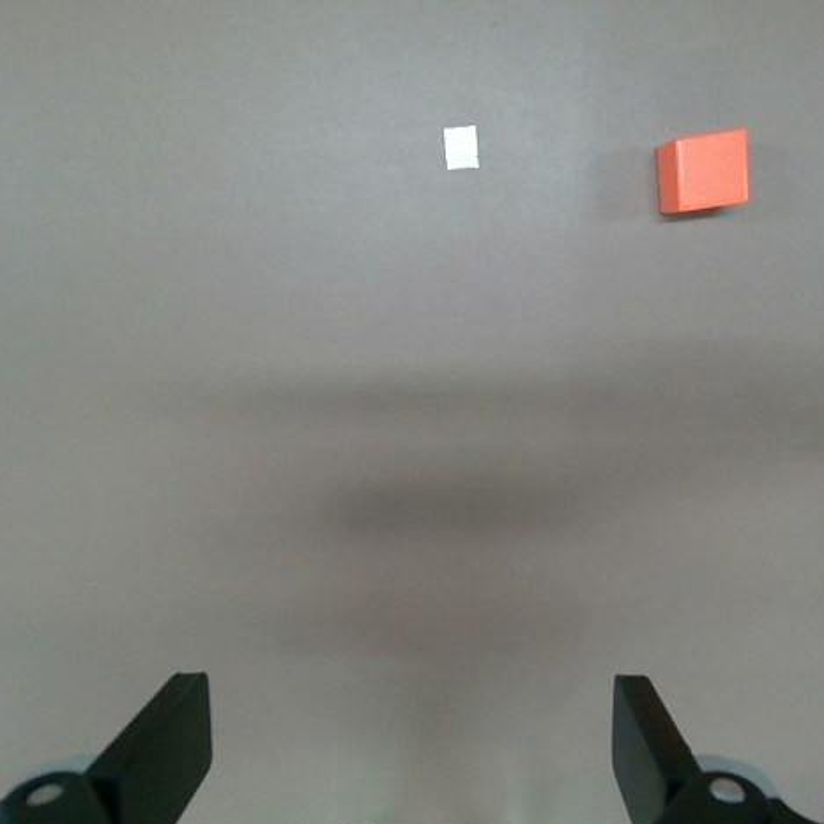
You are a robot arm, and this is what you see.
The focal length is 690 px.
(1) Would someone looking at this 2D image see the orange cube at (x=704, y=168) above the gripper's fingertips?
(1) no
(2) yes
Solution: 2
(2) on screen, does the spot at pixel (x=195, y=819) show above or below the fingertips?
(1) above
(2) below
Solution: 2
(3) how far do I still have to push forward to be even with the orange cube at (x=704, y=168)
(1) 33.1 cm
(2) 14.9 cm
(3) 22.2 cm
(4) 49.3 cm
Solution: 1
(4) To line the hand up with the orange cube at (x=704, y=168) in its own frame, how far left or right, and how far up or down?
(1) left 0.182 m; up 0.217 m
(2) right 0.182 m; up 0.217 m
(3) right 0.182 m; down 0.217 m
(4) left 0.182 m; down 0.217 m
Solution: 2
